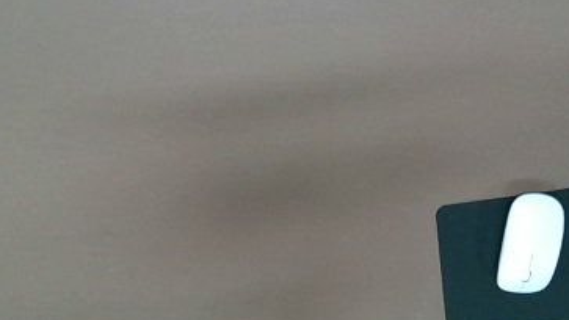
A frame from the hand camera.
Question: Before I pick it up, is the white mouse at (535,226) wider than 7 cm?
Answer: nope

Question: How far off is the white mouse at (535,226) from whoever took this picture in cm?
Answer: about 60.8 cm

